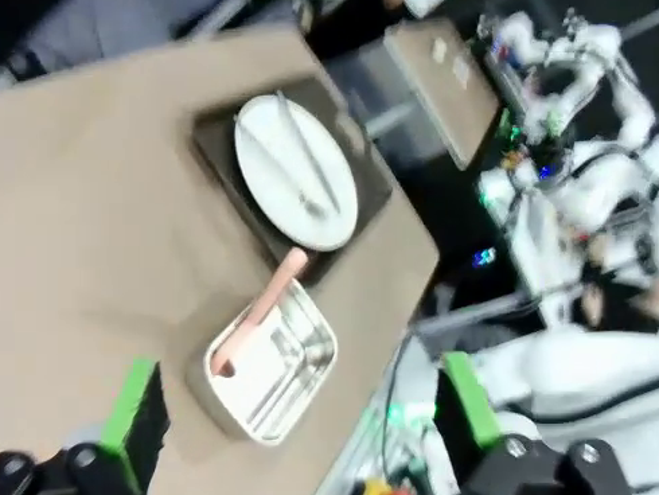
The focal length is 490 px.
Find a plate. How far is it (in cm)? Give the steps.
Pixel: (295, 172)
Edge pixels: (249, 101), (344, 244)
Size in pixels = sqrt((344 - 249)**2 + (244 - 101)**2) = 172 px
Real size ~ 26.2 cm
Depth = focal length * real size / size in pixels = 490 * 26.2 / 172 = 74.6 cm
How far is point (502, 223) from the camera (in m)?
1.87
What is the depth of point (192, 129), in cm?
62.9
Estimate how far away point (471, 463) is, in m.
0.10
